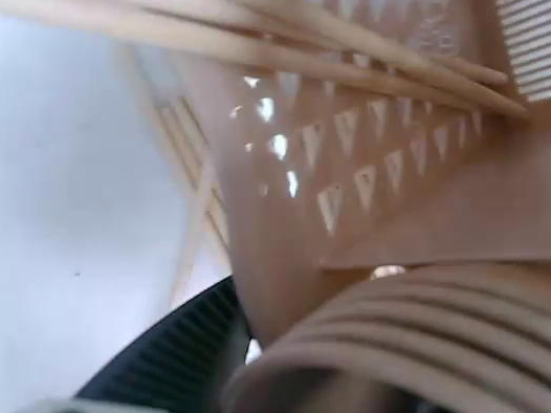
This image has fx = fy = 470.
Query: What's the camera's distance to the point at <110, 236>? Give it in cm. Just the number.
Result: 17.8
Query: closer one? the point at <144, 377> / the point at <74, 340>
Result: point at <144, 377>
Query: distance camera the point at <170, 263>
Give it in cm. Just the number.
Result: 18.1
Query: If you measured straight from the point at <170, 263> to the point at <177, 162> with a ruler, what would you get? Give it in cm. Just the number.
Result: 3.8
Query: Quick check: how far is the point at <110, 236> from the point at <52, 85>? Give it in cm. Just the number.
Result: 5.7
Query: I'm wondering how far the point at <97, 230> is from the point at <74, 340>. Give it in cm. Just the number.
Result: 4.2
